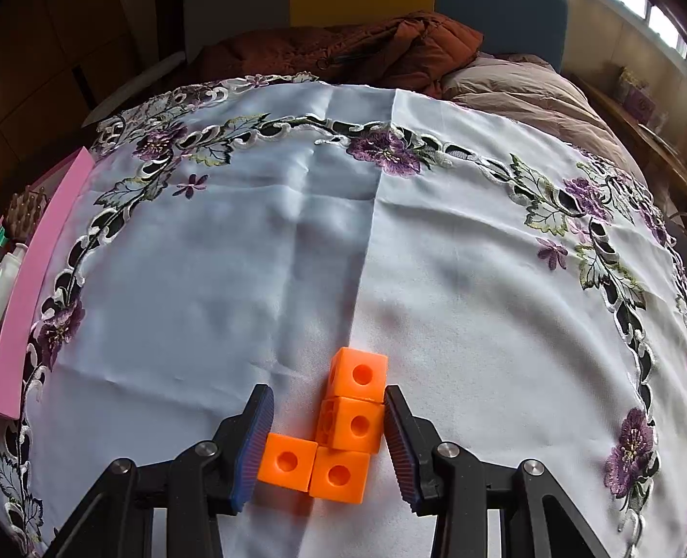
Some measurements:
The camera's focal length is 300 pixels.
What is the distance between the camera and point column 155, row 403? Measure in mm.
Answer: 113
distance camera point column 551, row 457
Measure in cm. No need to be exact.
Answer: 10
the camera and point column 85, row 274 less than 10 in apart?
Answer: yes
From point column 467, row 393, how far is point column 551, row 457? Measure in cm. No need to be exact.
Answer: 6
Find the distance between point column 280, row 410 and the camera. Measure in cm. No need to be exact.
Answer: 12
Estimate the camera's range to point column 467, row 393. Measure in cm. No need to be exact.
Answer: 12
